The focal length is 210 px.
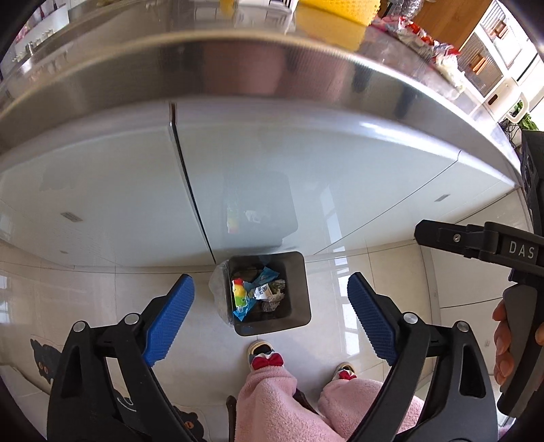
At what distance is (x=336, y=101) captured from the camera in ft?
0.353

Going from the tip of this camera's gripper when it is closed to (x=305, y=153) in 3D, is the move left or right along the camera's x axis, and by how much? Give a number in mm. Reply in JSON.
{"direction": "right", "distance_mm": 33}

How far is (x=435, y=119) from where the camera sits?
4.52 inches

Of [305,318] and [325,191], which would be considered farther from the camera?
[305,318]

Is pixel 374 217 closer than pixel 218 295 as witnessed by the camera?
Yes

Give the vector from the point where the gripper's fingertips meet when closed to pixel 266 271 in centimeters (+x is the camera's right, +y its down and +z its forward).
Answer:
(-1.8, 12.8, 51.1)

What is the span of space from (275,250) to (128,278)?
61.7cm

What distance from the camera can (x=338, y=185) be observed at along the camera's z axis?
26.7 centimetres

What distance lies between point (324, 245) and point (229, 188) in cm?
49.4

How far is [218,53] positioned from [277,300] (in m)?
0.630

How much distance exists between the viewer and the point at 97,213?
0.233 meters

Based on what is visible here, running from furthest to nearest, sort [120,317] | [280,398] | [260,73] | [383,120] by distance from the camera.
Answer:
[120,317], [280,398], [383,120], [260,73]

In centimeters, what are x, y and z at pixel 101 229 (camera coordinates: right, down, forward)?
(-31.4, 1.8, 28.9)

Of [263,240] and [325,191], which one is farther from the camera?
[263,240]

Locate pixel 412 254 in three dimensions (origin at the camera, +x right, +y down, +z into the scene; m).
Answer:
(0.817, 0.205, 1.014)

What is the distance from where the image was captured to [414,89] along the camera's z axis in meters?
0.094

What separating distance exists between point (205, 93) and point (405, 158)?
232 millimetres

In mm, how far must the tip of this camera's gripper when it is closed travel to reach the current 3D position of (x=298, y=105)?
117

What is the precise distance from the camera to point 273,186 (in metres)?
0.248

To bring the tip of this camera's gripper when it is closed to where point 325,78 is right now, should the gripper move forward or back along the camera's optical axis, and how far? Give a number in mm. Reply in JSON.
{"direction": "back", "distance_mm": 40}

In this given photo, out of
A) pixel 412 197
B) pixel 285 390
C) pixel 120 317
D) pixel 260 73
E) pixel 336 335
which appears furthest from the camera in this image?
pixel 336 335

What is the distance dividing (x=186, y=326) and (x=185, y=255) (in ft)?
1.108

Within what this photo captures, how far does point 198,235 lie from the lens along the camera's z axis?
0.389 m

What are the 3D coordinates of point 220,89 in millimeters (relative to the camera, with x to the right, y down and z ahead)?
(-27, -67, 91)

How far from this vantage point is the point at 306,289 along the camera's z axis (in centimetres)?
50.5

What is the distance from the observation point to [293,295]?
0.562 meters
